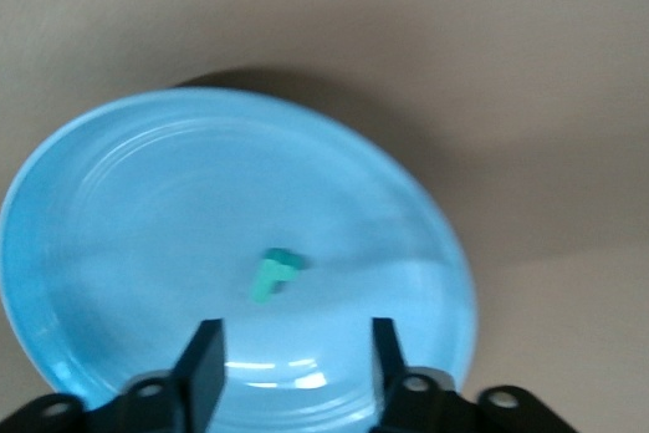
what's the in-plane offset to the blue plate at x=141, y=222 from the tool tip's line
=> left: 2.7in and up: 1.3in
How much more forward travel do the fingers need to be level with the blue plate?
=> about 1.7in
